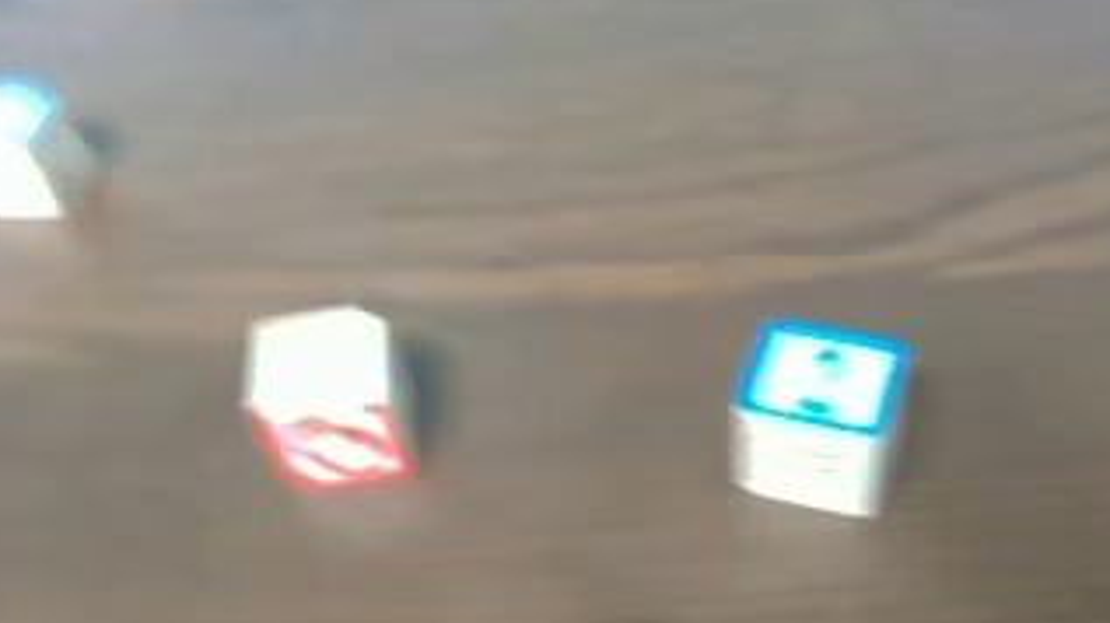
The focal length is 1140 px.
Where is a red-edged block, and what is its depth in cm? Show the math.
Location: (327, 383)
Edge pixels: (319, 313), (336, 487)
Size in pixels = √((336 − 319)² + (487 − 313)²) = 175 px
Real size ≈ 4.4 cm
Depth = focal length × real size / size in pixels = 1140 × 4.4 / 175 = 28.7 cm
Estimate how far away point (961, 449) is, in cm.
27.3
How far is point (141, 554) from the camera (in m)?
0.29
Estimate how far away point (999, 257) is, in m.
0.31
